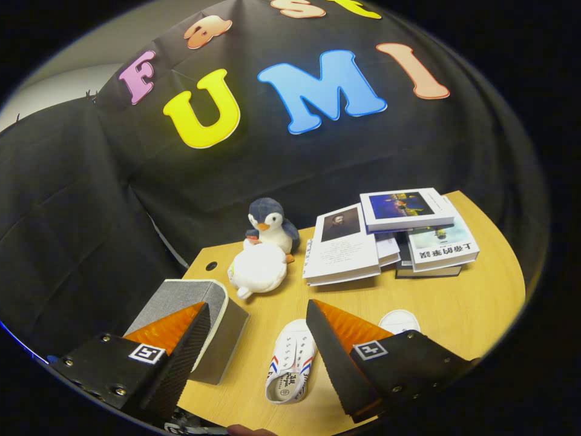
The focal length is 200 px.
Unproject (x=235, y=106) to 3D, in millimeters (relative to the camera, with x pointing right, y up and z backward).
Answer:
(-177, 459, -585)

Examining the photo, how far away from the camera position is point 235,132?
2.104 ft

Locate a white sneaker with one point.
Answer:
[290,361]

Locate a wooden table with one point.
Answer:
(470,303)

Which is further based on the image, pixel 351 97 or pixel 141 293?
pixel 141 293

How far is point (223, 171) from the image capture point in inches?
29.17

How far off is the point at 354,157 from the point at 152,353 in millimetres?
709

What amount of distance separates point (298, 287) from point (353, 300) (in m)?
0.169

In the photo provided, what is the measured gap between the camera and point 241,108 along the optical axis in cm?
58.8

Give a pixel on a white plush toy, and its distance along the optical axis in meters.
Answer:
[257, 269], 0.527 meters

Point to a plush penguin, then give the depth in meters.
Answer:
(271, 226), 0.577 meters

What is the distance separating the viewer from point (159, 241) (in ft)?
3.254

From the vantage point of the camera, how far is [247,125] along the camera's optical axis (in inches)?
24.50

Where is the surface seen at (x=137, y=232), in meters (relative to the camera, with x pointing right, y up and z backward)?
(-0.847, -0.088, -0.864)

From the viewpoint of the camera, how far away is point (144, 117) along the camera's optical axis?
2.094 ft

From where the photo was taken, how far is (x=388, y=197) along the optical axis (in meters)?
0.560

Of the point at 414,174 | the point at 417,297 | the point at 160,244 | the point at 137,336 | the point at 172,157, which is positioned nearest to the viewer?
the point at 137,336

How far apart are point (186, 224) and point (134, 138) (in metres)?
0.619

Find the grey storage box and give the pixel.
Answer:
[222, 343]

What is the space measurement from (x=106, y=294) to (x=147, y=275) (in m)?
0.292

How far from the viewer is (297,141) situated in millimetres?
632

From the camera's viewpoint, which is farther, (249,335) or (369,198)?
(369,198)
